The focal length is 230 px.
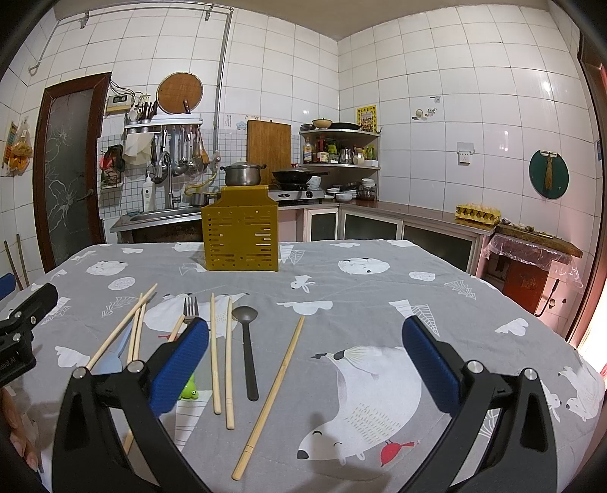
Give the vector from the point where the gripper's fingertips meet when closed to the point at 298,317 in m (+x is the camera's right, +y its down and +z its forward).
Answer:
(-0.008, 0.056, 0.178)

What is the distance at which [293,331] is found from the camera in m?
0.276

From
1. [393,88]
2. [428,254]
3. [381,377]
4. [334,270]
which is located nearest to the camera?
[381,377]

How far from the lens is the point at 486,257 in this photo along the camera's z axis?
3.315ft

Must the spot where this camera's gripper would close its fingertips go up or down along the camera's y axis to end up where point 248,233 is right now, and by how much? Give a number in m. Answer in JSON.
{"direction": "up", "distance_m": 0.067}

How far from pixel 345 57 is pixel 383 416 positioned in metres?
2.963

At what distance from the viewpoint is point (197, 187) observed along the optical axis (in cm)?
155.8

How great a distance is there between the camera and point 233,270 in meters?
0.462

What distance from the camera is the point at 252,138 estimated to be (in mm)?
1755

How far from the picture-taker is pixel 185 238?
120.3cm

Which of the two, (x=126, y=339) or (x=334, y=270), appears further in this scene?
(x=334, y=270)

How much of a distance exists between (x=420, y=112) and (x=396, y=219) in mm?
1069

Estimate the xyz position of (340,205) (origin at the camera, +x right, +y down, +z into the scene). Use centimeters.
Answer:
(27.1, -33.0, 173.5)

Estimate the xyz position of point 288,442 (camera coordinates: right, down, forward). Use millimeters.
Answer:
(-12, 147, 132)

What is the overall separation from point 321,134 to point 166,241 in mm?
1616

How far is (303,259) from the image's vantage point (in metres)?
0.521

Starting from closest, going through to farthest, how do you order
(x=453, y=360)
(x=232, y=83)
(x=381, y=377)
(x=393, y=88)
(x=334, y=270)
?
1. (x=453, y=360)
2. (x=381, y=377)
3. (x=334, y=270)
4. (x=232, y=83)
5. (x=393, y=88)

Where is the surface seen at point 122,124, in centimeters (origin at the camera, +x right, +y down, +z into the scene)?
(-128.7, -88.3, 110.0)

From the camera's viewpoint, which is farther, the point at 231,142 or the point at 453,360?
the point at 231,142

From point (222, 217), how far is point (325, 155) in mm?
1795

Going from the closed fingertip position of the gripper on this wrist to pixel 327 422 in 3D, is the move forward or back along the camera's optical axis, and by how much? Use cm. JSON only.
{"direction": "forward", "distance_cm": 2.1}

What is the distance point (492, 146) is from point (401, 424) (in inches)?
73.16

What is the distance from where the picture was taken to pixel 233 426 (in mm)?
140

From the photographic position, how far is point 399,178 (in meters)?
1.890

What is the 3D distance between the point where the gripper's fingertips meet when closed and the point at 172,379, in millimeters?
81

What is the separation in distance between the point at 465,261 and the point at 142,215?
1.926 metres

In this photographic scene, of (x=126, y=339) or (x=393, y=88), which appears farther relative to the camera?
(x=393, y=88)
